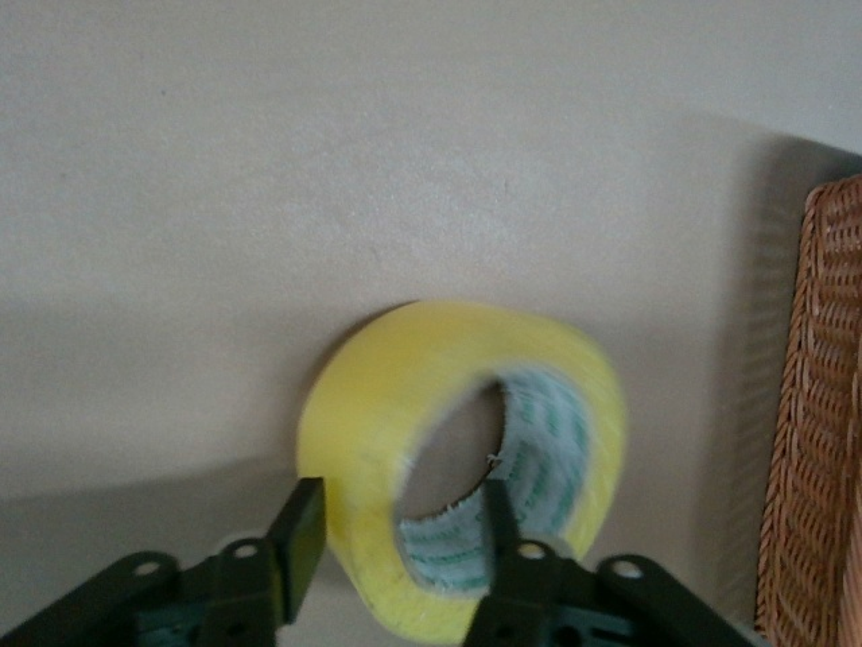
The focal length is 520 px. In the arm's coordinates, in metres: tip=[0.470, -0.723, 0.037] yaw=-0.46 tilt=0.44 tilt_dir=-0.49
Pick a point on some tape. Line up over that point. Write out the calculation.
Tape: pixel (391, 391)
Going straight down, the gripper lands at: (402, 526)
Error right in the picture ~ -0.004 m
Error up in the picture ~ 0.045 m
Picture right, in the arm's axes = (cos(yaw), sin(yaw)) = (cos(-0.46), sin(-0.46)) = (0.896, -0.444)
Picture up, in the arm's axes = (-sin(yaw), cos(yaw)) = (0.444, 0.896)
Move = error right * picture right + error up * picture up = -0.004 * (0.896, -0.444) + 0.045 * (0.444, 0.896) = (0.016, 0.042) m
Goal = tip + move = (0.470, -0.723) + (0.016, 0.042) = (0.486, -0.681) m
Length of the move = sqrt(0.016**2 + 0.042**2) = 0.045 m
Lined up before the move (within 0.02 m)? 0.045 >= 0.02, so no
